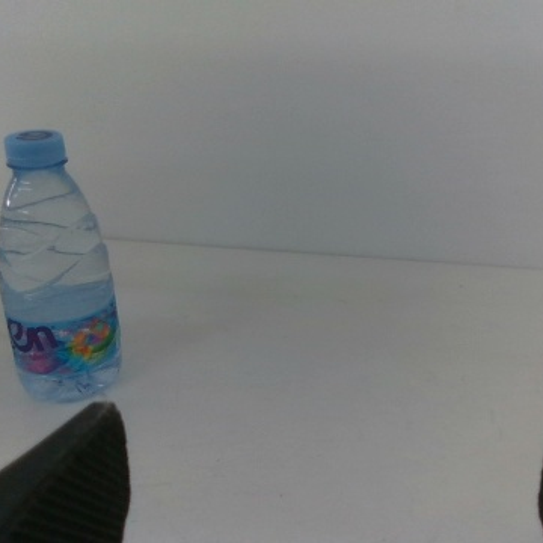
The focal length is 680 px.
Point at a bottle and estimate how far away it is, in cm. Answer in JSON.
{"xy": [53, 255], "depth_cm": 39.6}
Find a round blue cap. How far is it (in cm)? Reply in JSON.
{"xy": [33, 145], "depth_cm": 38.1}
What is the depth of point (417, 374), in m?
0.48
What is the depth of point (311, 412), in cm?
43.4
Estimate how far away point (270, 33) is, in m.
0.58
